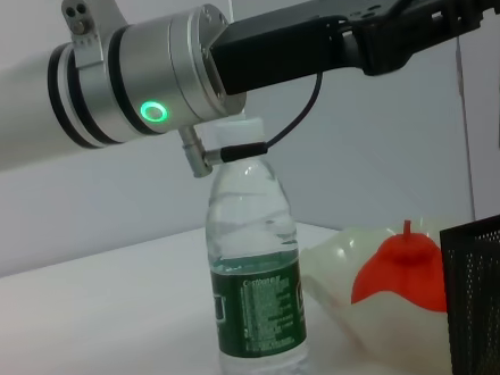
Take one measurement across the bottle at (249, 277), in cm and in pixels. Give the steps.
Physical span ≈ 5.5 cm
Edge pixels: (213, 282), (297, 272)
Span in the image = √((297 − 213)² + (282 − 272)²) = 85 px
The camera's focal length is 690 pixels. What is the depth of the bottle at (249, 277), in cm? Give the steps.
Depth = focal length × physical span ÷ span in the image = 690 × 5.5 ÷ 85 = 44.6 cm
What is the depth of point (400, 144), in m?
0.74
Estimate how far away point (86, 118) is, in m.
0.36
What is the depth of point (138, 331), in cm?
58.5
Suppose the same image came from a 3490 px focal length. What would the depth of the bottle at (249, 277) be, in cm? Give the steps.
Depth = focal length × physical span ÷ span in the image = 3490 × 5.5 ÷ 85 = 225.8 cm
